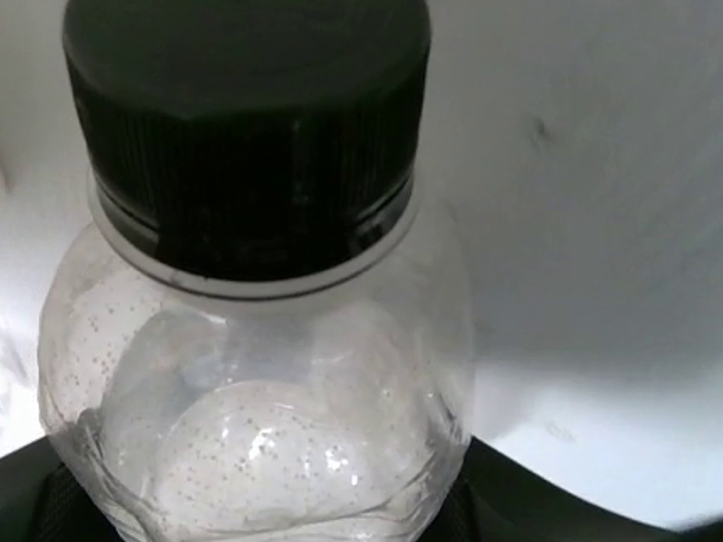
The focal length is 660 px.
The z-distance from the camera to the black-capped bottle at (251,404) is 7.6 centimeters.
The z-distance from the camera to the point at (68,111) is 11.7 centimeters.
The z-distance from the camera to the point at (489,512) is 7.6 centimeters.
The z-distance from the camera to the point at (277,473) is 7.5 centimeters.
